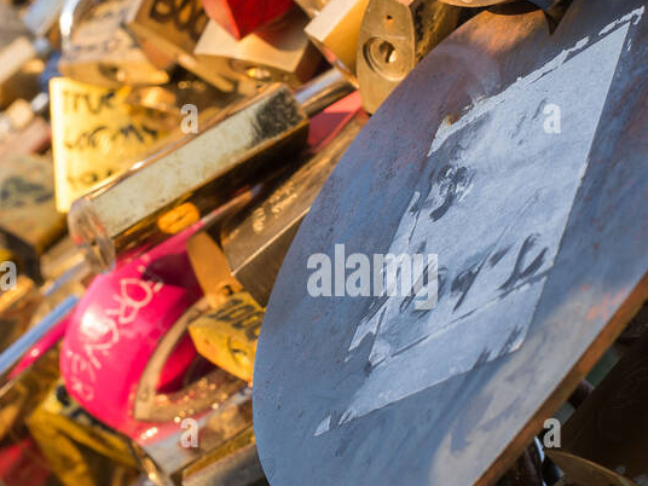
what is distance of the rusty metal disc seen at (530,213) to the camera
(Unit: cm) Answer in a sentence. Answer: In this image, the depth of the rusty metal disc seen at (530,213) is roughly 33.5 cm.
